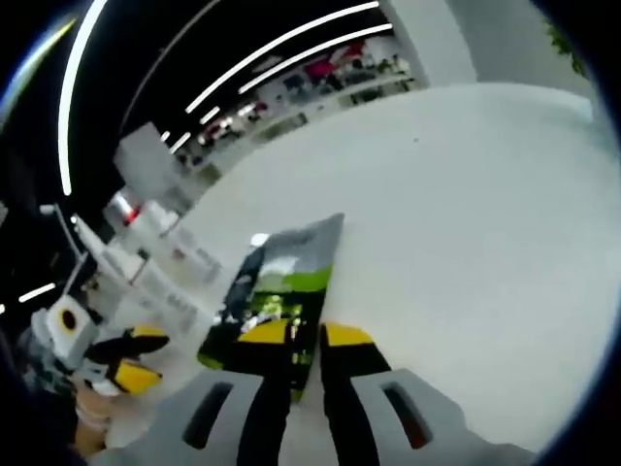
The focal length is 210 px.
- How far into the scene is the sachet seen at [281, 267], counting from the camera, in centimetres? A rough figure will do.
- 18 centimetres, roughly.
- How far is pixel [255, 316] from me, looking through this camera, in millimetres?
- Pixel [255, 316] sits about 153 millimetres away.
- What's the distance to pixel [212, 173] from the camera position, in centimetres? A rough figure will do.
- It's about 299 centimetres away.
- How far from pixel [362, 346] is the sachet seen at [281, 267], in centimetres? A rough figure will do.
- About 11 centimetres.
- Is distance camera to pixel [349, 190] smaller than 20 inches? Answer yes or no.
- Yes.
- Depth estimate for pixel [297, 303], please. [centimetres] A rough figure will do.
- Pixel [297, 303] sits about 14 centimetres away.
